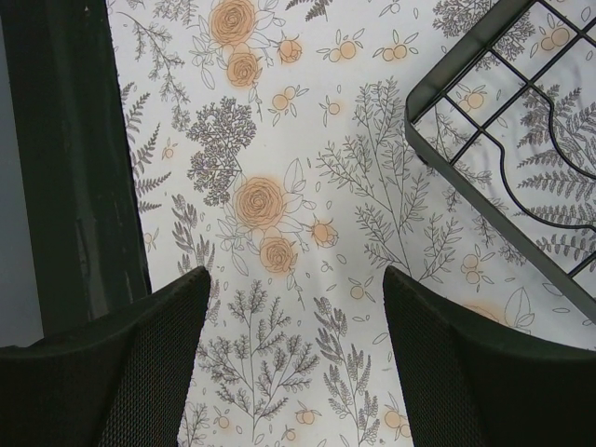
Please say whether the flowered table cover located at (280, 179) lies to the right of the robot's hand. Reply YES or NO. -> NO
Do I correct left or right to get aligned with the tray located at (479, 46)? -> right
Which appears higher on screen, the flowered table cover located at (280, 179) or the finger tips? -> the flowered table cover located at (280, 179)
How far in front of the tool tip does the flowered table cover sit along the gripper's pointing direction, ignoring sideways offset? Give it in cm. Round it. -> 12
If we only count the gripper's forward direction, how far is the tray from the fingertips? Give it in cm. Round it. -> 13
